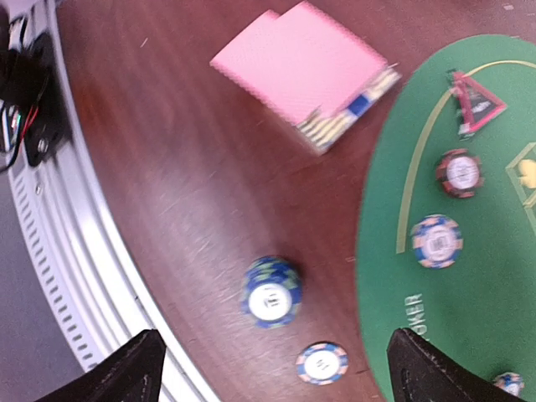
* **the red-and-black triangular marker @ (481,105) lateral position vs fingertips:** Right by 19 cm
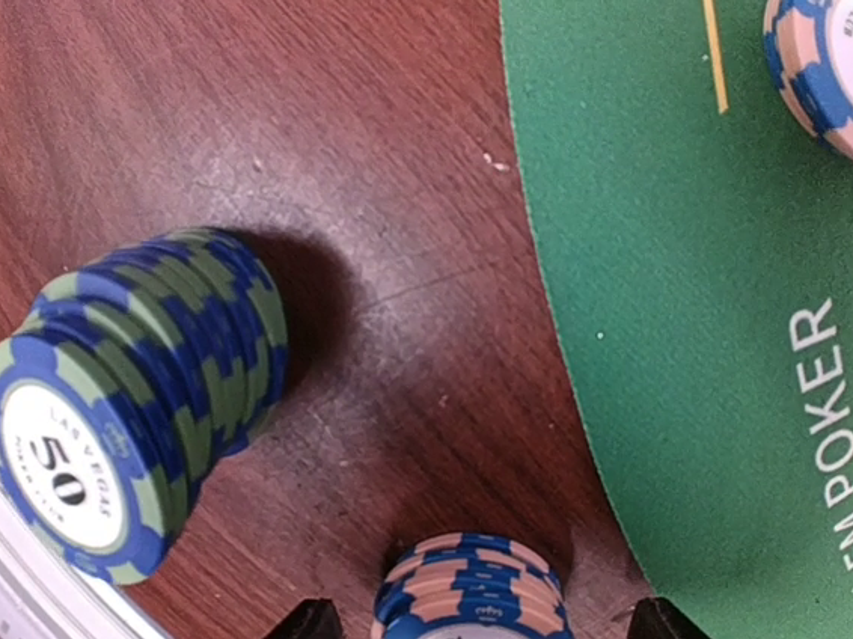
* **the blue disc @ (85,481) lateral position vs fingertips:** Left by 5 cm
